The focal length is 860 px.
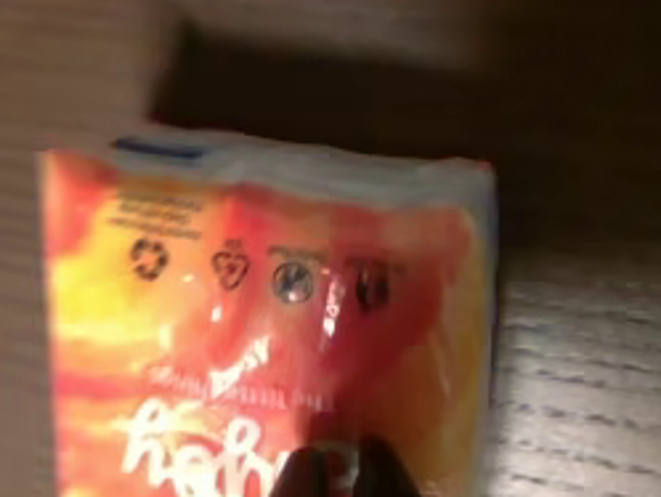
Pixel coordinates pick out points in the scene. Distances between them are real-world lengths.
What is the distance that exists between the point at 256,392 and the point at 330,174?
2.7cm

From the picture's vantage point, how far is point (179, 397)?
0.103 meters

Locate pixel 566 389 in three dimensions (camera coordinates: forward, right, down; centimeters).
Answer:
(11.6, 3.2, 1.9)

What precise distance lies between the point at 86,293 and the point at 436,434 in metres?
0.044

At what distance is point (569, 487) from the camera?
12.1cm

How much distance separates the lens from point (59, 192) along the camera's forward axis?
0.331ft

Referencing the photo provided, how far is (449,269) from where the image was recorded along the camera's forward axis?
9.3cm

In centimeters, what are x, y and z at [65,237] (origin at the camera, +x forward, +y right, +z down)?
(10.2, -3.1, -0.1)

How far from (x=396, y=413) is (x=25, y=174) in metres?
0.070

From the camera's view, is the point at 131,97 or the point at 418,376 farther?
the point at 131,97

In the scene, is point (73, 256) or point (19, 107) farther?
point (19, 107)

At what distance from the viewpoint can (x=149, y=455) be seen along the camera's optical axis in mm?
107

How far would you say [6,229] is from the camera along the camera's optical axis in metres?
0.135

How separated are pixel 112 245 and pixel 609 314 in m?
0.063

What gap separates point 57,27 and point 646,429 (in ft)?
0.322

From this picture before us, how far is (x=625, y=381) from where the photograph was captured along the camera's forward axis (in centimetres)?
11.4

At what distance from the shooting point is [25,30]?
0.123 m

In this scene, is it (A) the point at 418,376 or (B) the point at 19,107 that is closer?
(A) the point at 418,376

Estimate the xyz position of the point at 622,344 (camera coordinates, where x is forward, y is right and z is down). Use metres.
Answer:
(0.112, 0.038, 0.012)

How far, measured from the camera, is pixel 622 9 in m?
0.100
